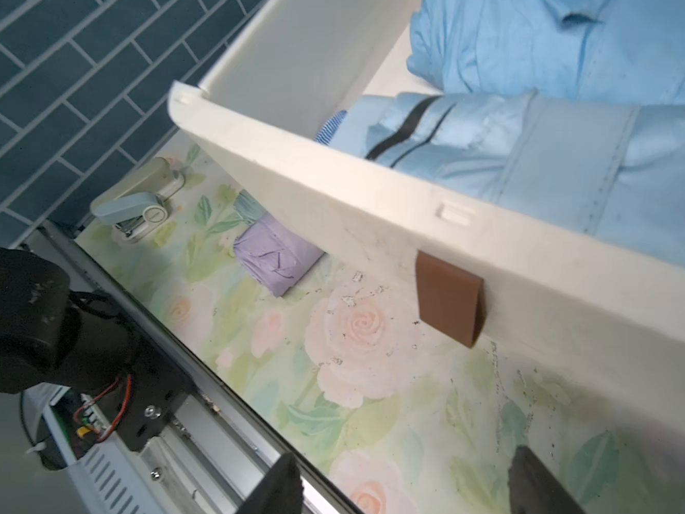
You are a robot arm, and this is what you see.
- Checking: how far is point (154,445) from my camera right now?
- about 347 mm
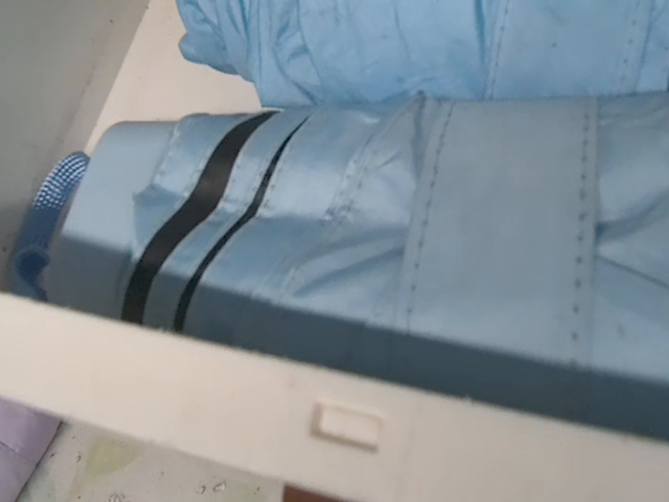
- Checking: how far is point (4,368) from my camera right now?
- about 107 mm
